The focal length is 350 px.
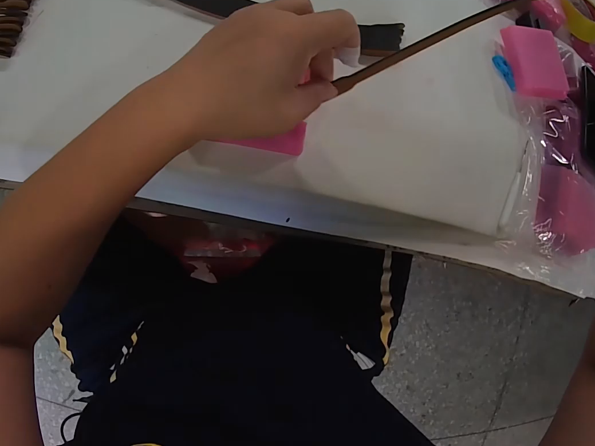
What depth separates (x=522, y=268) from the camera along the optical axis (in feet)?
1.340

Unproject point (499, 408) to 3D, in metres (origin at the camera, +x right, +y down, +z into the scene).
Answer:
(0.925, 0.791, 1.201)

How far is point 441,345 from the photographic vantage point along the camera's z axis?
1.152 m

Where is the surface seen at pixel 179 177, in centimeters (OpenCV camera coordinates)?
(-11.6, -4.6, 33.3)

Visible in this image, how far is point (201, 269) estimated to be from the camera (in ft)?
1.899

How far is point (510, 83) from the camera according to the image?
0.391 m

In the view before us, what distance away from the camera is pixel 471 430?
1.172 m

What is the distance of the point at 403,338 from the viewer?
1.127 meters

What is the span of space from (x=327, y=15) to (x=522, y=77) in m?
0.352

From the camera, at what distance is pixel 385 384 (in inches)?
43.17

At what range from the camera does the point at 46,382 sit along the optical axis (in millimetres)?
854

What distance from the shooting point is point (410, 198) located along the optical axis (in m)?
0.359

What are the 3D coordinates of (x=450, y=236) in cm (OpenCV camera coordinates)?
(18.8, 1.5, 40.3)
